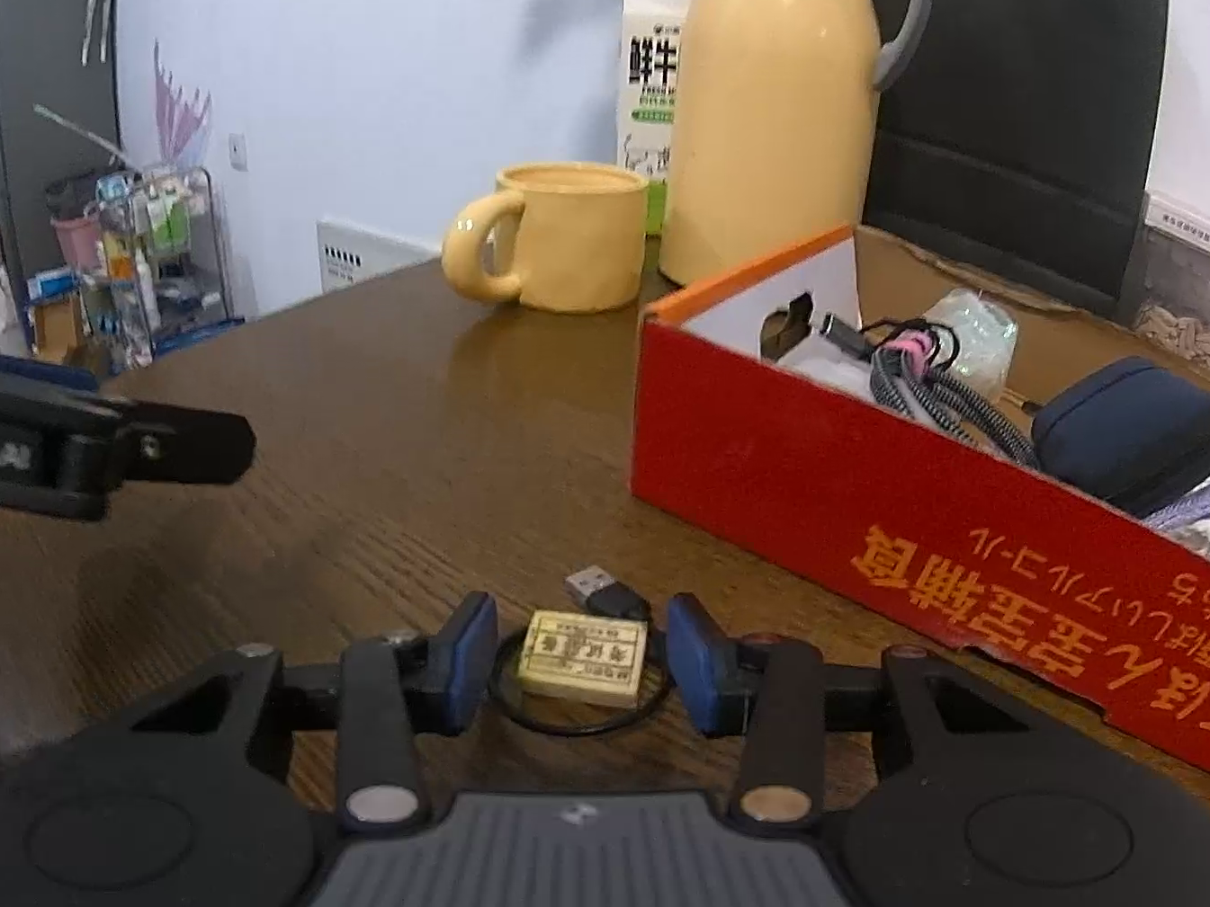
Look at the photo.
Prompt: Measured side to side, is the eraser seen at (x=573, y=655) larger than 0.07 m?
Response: no

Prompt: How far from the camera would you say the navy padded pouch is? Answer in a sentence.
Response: The depth is 0.151 m.

